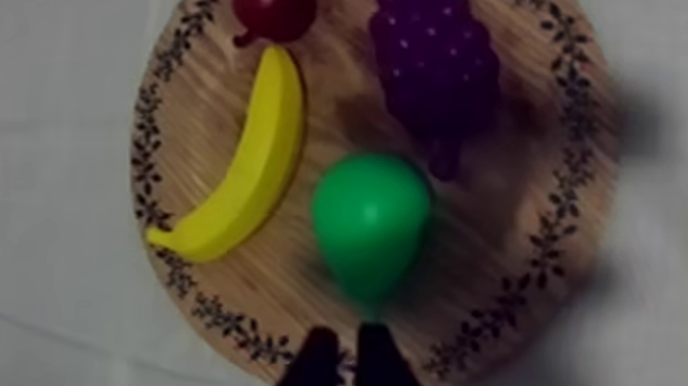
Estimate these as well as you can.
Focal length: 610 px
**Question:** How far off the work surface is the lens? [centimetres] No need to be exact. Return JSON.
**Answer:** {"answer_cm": 33}

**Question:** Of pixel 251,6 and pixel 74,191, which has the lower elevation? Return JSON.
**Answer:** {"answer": "pixel 74,191"}

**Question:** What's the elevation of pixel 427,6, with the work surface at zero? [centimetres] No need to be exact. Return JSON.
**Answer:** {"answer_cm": 4}

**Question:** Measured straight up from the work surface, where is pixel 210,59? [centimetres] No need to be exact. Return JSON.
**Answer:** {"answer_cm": 0}

